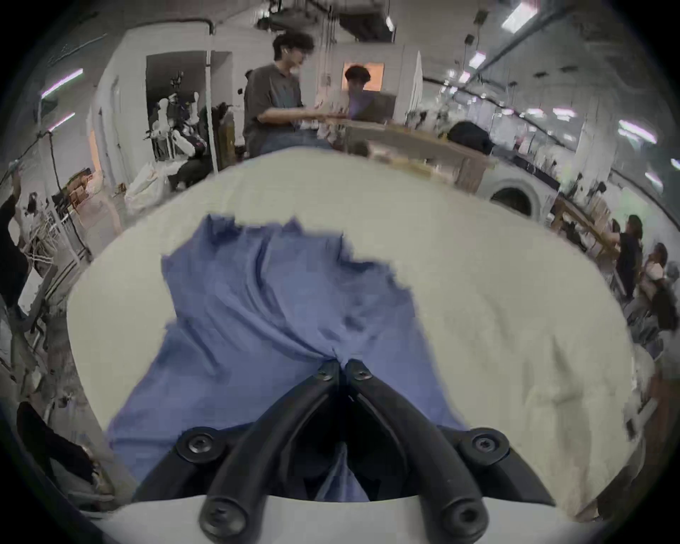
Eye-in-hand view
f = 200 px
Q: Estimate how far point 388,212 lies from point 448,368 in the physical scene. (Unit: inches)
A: 13.8 in
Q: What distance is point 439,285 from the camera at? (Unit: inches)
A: 11.2 in
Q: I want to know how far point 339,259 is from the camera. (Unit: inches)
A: 11.3 in
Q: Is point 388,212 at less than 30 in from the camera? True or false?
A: True
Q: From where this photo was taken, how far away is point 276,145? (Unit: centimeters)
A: 97.5 cm
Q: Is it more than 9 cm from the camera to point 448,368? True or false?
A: True
